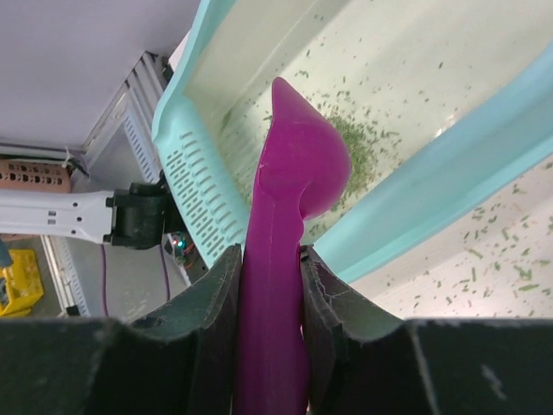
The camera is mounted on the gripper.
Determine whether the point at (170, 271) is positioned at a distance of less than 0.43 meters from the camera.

No

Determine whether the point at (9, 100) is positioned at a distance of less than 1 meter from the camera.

Yes

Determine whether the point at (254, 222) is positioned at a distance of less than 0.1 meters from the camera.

No

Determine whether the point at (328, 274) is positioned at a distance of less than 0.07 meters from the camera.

No

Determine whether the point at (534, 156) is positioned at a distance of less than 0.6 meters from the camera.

Yes

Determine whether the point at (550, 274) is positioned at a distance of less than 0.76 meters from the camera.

Yes

